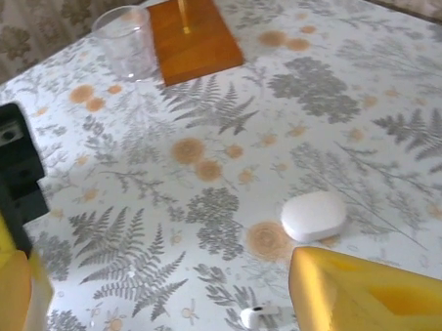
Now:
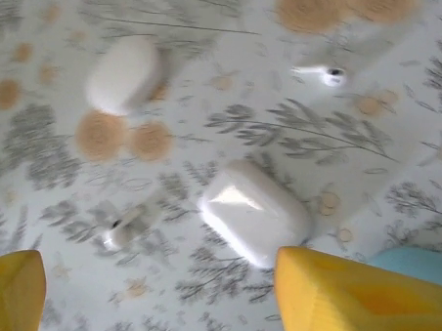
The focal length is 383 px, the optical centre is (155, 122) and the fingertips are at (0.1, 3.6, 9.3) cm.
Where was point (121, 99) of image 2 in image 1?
[305, 230]
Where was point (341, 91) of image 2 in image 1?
out of view
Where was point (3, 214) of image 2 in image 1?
[164, 247]
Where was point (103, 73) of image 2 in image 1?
[299, 205]
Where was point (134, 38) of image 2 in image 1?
[332, 196]
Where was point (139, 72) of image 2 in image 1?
[327, 221]
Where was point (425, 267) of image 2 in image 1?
out of view
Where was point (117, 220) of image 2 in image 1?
[259, 307]
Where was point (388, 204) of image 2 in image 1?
out of view
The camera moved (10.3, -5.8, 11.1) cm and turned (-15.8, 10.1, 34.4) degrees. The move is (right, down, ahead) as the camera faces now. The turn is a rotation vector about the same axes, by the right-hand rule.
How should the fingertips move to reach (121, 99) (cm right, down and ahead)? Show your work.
Match in image 1: (305, 230)
Lens distortion: small
Without the rotation = (305, 230) rotated by (15.8, -10.1, -34.4) degrees = (236, 48)
Disparity in x = 236 - 121 = 115 px
Pixels from centre = 236 - 155 = 81 px
Depth = (focal length × move right - pixels from centre × move ahead) / disparity = (383 × 10.3 - 81 × 11.1) / 115 = (3944.9 - 899.1) / 115 = 3045.8 / 115 = 26.5 cm
Right of the camera = (x - centre x) × depth / focal length = (121 - 155) × 26.5 / 383 = -2.4 cm
Down from the camera = (y - centre y) × depth / focal length = (99 - 122) × 26.5 / 383 = -1.6 cm
Offset = (right, down, depth) - fingertips = (-2.4, -1.6, 26.5) - (0.1, 3.6, 9.3) = (-2.5, -5.2, 17.2) cm
Is that point where the fingertips would close? no
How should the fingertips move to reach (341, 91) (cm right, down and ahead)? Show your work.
Match in image 1: out of view, so can't triangulate
Depth ≈ 23.1 cm
Right of the camera = (x - centre x) × depth / focal length = (341 - 155) × 23.1 / 383 = 11.2 cm
Down from the camera = (y - centre y) × depth / focal length = (91 - 122) × 23.1 / 383 = -1.9 cm
Offset = (right, down, depth) - fingertips = (11.2, -1.9, 23.1) - (0.1, 3.6, 9.3) = (11.1, -5.5, 13.8) cm
Is that point where the fingertips would close? no
